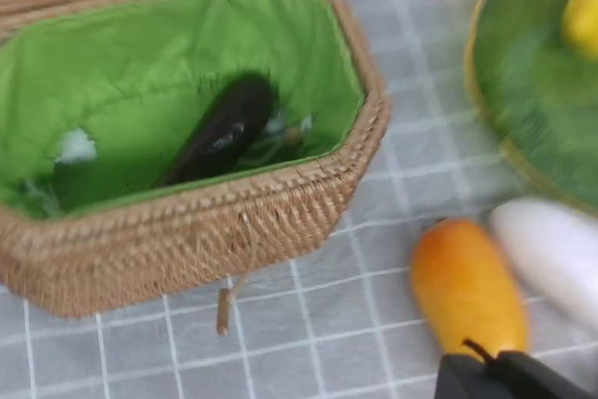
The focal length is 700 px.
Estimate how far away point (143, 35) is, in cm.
47.7
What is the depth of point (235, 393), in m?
0.471
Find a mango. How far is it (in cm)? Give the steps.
Pixel: (466, 285)
Endpoints: (424, 316), (510, 271)
Size in pixels = sqrt((510 - 424)**2 + (316 - 271)**2) = 97 px
True size ~ 6.2 cm
Distance = focal length * true size / size in pixels = 700 * 6.2 / 97 = 44.7 cm
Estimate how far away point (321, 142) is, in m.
0.467
